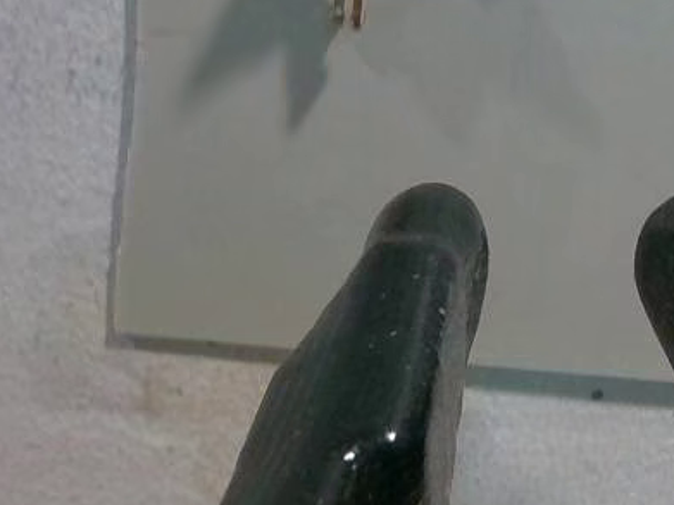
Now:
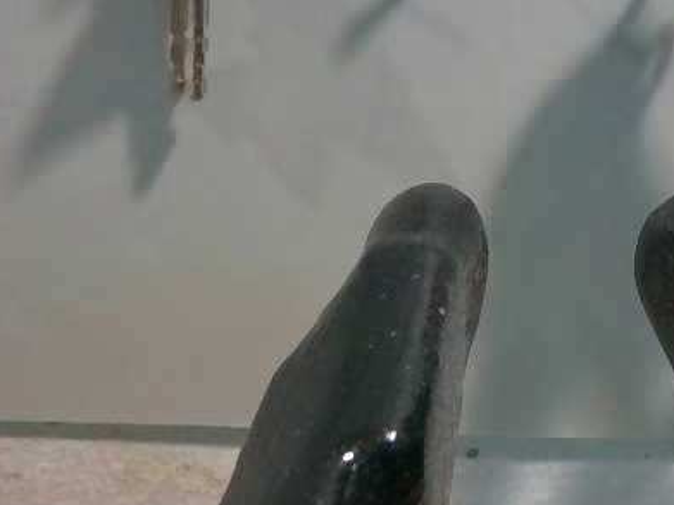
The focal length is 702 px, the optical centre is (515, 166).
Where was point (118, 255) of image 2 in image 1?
[274, 184]
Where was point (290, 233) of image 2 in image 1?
[435, 166]
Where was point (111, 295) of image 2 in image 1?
[267, 222]
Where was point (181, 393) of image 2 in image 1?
hidden
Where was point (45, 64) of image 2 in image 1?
out of view
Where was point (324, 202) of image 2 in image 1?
[468, 136]
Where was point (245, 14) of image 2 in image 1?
out of view
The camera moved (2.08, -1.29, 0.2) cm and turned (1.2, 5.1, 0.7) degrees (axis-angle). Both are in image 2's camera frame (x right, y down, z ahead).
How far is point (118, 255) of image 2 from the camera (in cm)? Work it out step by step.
Same point in image 1: (274, 184)
Lens distortion: small
With the camera's turn undone = (274, 184) rotated by (-1.2, -5.1, -0.7) degrees = (202, 203)
Disparity in x = 202 - 118 = 84 px
Pixels from centre = 202 - 515 = -313 px
Depth = (focal length · move right - pixels from centre · move ahead) / disparity = (702 · 2.08 - (-313) · 0.2) / 84 = (1460.16 - (-62.6)) / 84 = 1522.76 / 84 = 18.1 cm
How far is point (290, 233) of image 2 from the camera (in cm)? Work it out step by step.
Same point in image 1: (435, 166)
Lens distortion: small
With the camera's turn undone = (435, 166) rotated by (-1.2, -5.1, -0.7) degrees = (371, 182)
Disparity in x = 371 - 290 = 81 px
Pixels from centre = 371 - 515 = -144 px
Depth = (focal length · move right - pixels from centre · move ahead) / disparity = (702 · 2.08 - (-144) · 0.2) / 81 = (1460.16 - (-28.8)) / 81 = 1488.96 / 81 = 18.4 cm
